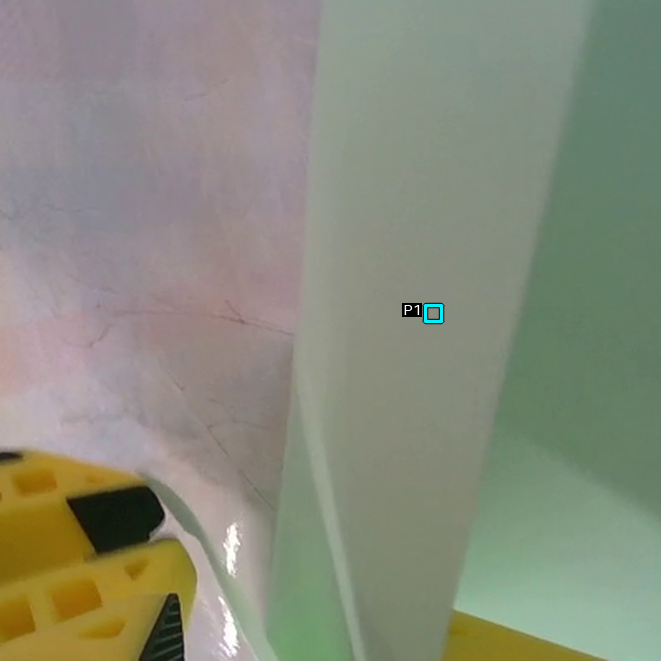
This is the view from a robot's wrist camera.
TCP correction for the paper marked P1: 3 cm right, 3 cm up
